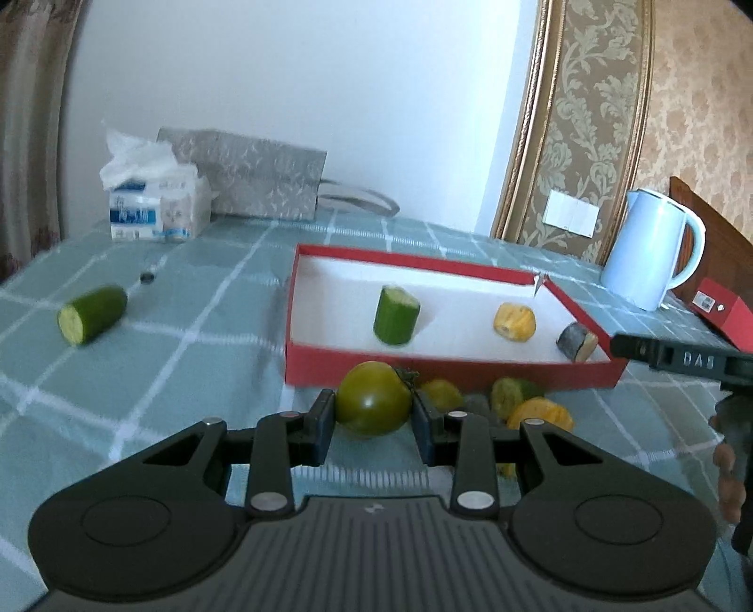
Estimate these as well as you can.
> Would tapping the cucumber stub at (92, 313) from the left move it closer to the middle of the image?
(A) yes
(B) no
A
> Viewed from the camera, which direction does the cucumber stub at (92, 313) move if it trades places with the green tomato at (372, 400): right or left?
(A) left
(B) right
B
